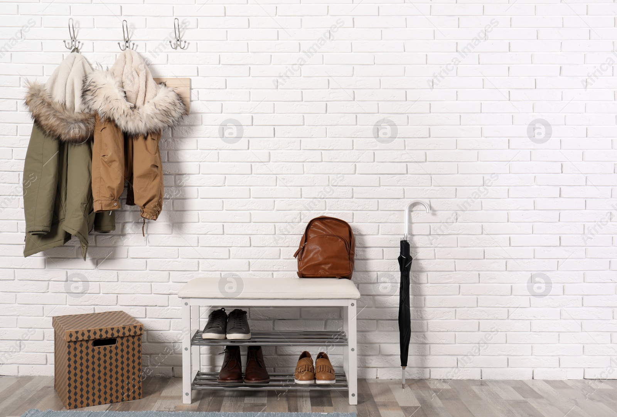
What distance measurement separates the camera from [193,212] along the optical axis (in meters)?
2.58

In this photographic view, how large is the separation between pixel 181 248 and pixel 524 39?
228 centimetres

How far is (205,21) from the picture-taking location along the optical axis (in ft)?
8.33

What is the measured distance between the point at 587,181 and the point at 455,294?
99 centimetres

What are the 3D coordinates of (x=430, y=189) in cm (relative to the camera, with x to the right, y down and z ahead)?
(70, -11, 258)

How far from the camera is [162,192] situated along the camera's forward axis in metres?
2.43

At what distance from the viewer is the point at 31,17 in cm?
254

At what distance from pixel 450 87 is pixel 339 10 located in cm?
77

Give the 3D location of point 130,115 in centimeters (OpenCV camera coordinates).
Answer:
(-92, -48, 234)

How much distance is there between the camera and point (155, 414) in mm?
2078

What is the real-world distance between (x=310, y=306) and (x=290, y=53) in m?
1.41

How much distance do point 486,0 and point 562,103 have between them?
0.72 metres

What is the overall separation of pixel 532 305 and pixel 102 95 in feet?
8.56

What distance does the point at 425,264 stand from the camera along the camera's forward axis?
2586 millimetres

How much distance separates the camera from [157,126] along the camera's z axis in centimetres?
239

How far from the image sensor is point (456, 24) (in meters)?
2.55

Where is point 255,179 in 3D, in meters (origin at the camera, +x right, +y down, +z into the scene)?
(-0.30, -0.16, 2.57)

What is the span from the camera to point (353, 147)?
257 cm
